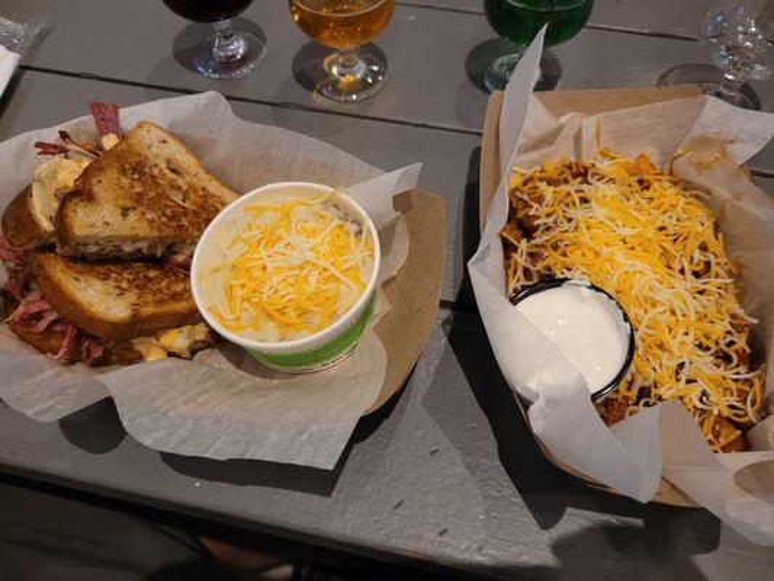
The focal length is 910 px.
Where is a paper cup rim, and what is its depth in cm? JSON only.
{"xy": [302, 340], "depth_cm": 43.9}
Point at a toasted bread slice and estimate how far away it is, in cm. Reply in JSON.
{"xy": [140, 199], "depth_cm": 49.6}
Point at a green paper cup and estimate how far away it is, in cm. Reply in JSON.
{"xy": [295, 347], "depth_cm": 44.2}
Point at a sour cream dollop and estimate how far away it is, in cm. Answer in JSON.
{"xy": [581, 328], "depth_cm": 45.1}
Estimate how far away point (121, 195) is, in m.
0.492
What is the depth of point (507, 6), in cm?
53.5
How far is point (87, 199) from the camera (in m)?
0.481
